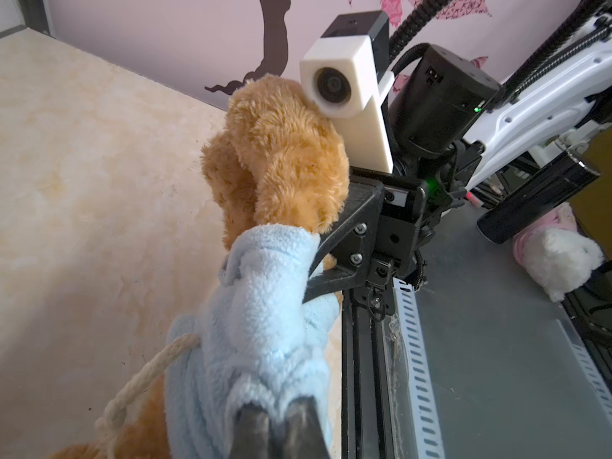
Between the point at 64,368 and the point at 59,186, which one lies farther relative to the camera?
the point at 59,186

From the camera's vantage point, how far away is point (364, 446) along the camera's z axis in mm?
329

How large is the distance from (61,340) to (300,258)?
294 millimetres

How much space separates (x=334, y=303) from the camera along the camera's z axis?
0.18 m

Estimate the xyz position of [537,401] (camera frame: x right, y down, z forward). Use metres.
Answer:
(0.342, 0.241, 0.472)

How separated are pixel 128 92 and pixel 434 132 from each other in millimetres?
554

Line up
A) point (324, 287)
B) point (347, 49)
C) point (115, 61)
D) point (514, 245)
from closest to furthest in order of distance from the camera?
1. point (347, 49)
2. point (324, 287)
3. point (115, 61)
4. point (514, 245)

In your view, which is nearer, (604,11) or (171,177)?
(604,11)

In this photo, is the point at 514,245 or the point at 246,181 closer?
the point at 246,181

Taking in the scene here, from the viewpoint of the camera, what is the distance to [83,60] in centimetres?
50.9

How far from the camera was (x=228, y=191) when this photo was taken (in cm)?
18.5

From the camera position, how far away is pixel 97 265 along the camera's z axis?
0.31 meters

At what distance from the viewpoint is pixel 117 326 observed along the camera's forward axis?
285 millimetres

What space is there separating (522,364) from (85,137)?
2.570 ft

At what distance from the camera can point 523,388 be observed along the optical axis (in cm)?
47.7

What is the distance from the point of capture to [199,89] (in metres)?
0.64

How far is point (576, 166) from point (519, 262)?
0.692ft

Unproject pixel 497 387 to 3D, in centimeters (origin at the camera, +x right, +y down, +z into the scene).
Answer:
(27.7, 21.7, 45.6)

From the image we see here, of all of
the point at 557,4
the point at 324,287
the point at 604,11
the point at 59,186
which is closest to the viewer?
the point at 324,287

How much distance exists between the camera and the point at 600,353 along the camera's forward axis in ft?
2.00

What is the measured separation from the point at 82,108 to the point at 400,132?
516 mm

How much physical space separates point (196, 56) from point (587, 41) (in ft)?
2.03

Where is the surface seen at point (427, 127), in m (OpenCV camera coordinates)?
(0.090, -0.072, 0.224)
